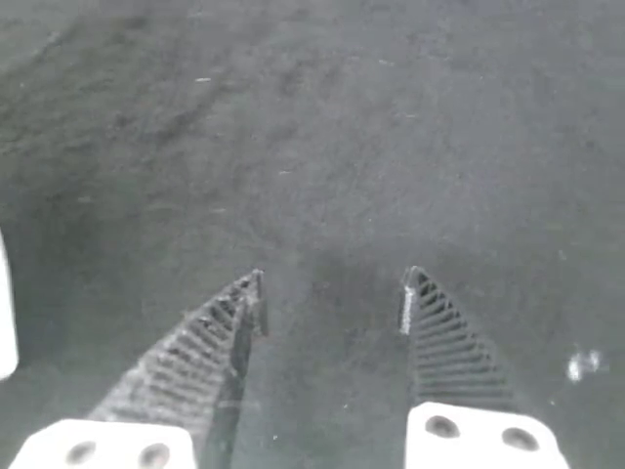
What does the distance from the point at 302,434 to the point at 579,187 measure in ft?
0.40

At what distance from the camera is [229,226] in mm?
145

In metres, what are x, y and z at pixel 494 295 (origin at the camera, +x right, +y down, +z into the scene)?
(0.061, 0.022, 0.144)

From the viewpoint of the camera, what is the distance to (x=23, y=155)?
146mm

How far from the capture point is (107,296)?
0.15 metres

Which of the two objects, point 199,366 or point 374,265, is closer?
point 199,366

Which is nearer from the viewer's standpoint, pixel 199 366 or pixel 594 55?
pixel 199 366

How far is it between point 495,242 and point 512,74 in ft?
0.18

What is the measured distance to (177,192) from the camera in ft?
0.48

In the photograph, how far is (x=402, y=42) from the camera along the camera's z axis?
0.14 metres

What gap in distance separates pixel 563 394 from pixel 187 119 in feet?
0.50

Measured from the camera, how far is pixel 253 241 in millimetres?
145

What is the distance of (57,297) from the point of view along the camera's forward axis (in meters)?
0.15

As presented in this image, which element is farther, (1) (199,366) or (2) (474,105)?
(2) (474,105)

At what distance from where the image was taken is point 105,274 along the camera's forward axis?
146 mm

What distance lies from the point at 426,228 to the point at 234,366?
78 mm

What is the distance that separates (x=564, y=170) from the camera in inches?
5.66

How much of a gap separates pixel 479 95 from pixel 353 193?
52mm

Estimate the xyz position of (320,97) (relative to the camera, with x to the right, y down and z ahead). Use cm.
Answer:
(0.4, -4.3, 14.5)

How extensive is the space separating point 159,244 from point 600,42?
0.16 metres

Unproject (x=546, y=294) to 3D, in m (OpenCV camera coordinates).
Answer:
(0.077, 0.022, 0.144)
